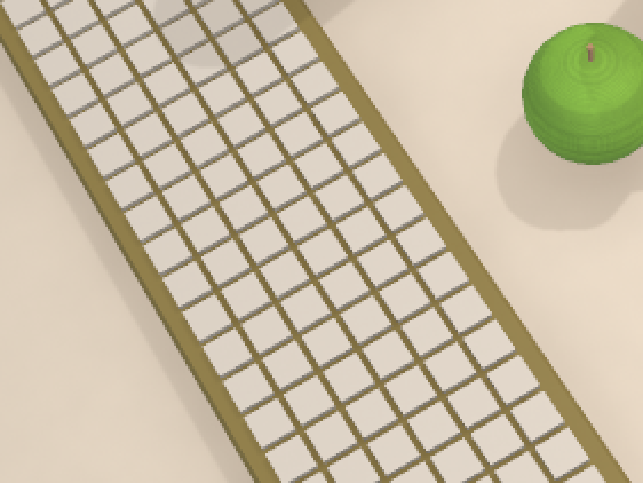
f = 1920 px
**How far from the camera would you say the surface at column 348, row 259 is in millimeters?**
823 millimeters

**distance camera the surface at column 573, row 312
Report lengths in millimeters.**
811 millimeters

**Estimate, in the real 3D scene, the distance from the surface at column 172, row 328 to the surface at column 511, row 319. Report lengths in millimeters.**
145 millimeters

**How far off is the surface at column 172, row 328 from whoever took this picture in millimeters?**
822 millimeters

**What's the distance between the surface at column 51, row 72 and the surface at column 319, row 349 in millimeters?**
193 millimeters

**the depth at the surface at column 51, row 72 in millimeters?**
887 millimeters

